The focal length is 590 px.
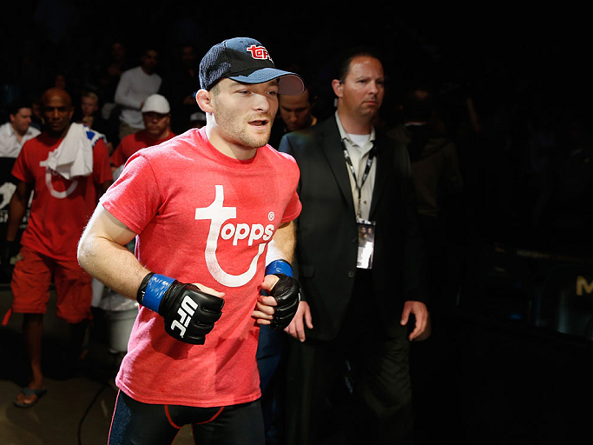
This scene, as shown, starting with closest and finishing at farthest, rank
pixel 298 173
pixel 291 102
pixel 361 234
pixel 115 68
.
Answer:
1. pixel 298 173
2. pixel 361 234
3. pixel 291 102
4. pixel 115 68

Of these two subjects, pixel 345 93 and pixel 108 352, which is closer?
pixel 345 93

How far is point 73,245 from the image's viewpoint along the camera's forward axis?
417cm

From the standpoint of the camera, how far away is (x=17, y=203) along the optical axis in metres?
4.21

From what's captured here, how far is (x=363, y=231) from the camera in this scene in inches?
112

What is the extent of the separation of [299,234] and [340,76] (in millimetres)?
818

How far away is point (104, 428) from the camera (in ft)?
11.6

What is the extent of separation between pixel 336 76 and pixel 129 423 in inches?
75.3

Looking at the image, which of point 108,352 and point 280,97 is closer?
point 280,97

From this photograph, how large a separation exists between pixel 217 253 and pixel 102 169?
2.74 metres

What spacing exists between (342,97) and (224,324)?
4.78 feet

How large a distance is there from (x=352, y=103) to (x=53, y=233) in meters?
2.43

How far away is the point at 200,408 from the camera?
1882 mm

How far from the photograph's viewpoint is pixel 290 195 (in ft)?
6.77

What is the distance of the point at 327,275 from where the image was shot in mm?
2781

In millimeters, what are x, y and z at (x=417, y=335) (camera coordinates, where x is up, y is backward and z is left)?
(-563, -2920, -599)

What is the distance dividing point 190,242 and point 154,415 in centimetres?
56

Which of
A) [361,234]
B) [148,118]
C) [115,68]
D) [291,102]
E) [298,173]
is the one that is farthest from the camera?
[115,68]

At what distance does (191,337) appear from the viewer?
1.66m

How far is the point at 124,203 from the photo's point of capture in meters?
1.68

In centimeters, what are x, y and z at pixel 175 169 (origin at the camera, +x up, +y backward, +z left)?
(16, -174, 36)

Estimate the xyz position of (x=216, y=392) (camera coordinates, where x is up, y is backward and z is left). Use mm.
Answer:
(-546, -1896, 257)
